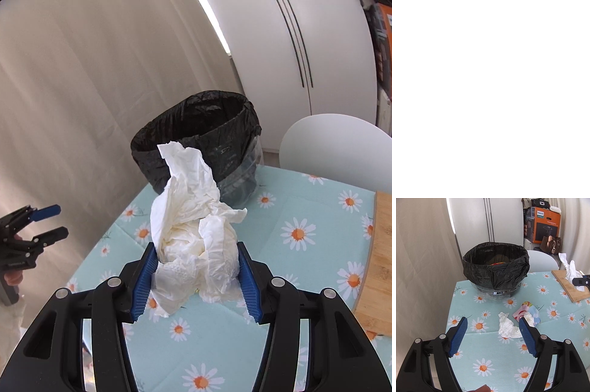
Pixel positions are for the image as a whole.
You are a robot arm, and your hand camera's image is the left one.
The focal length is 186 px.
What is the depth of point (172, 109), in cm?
40.7
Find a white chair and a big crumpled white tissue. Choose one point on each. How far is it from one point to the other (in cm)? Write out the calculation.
White chair: pixel (345, 151), depth: about 33.9 cm
Big crumpled white tissue: pixel (194, 223), depth: about 10.9 cm
Gap in the image plane: about 40.7 cm
Depth gap = 33.9 - 10.9 = 23.0 cm
Total distance = sqrt(gap in the image plane^2 + depth gap^2) = sqrt(40.7^2 + 23.0^2) = 46.7 cm
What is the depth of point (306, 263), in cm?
24.1
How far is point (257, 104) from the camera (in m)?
1.24
